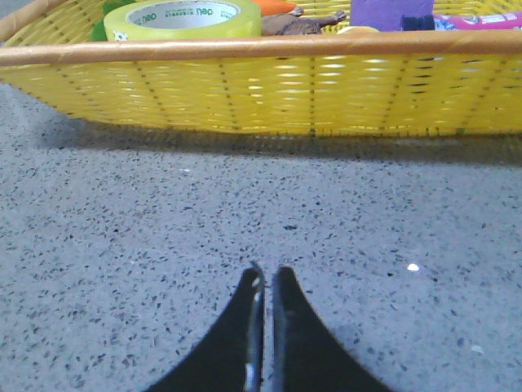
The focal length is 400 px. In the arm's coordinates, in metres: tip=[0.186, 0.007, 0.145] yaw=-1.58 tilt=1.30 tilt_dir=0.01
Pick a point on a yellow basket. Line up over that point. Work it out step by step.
Yellow basket: at (270, 89)
Spot straight below the gripper: (276, 366)
Gap right in the image: about 0.007 m
Gap up in the image: about 0.125 m
Image right, in the arm's axes = (cos(yaw), sin(yaw)) = (cos(-1.58), sin(-1.58)) = (-0.009, -1.000)
Image up, in the arm's axes = (-sin(yaw), cos(yaw)) = (1.000, -0.009)
Move = gap right * image right + gap up * image up = 0.007 * (-0.009, -1.000) + 0.125 * (1.000, -0.009) = (0.125, -0.008) m
Target = tip + move = (0.186, 0.007) + (0.125, -0.008) = (0.311, -0.001) m
Length of the move = sqrt(0.125^2 + (-0.008)^2) = 0.125 m
Lined up to begin with (within 0.02 m)? 0.125 >= 0.02, so no
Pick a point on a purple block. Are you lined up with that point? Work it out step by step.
Purple block: at (392, 14)
Spot straight below the gripper: (276, 366)
Gap right in the image: about 0.105 m
Gap up in the image: about 0.248 m
Image right, in the arm's axes = (cos(yaw), sin(yaw)) = (cos(-1.58), sin(-1.58)) = (-0.009, -1.000)
Image up, in the arm's axes = (-sin(yaw), cos(yaw)) = (1.000, -0.009)
Move = gap right * image right + gap up * image up = 0.105 * (-0.009, -1.000) + 0.248 * (1.000, -0.009) = (0.247, -0.107) m
Target = tip + move = (0.186, 0.007) + (0.247, -0.107) = (0.433, -0.100) m
Length of the move = sqrt(0.247^2 + (-0.107)^2) = 0.269 m
Lined up (within 0.02 m)? 0.269 >= 0.02, so no
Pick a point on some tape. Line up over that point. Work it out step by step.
Tape: at (181, 19)
Spot straight below the gripper: (276, 366)
Gap right in the image: about -0.061 m
Gap up in the image: about 0.271 m
Image right, in the arm's axes = (cos(yaw), sin(yaw)) = (cos(-1.58), sin(-1.58)) = (-0.009, -1.000)
Image up, in the arm's axes = (-sin(yaw), cos(yaw)) = (1.000, -0.009)
Move = gap right * image right + gap up * image up = -0.061 * (-0.009, -1.000) + 0.271 * (1.000, -0.009) = (0.272, 0.059) m
Target = tip + move = (0.186, 0.007) + (0.272, 0.059) = (0.458, 0.066) m
Length of the move = sqrt(0.272^2 + 0.059^2) = 0.278 m
Lined up to begin with (within 0.02 m)? 0.278 >= 0.02, so no
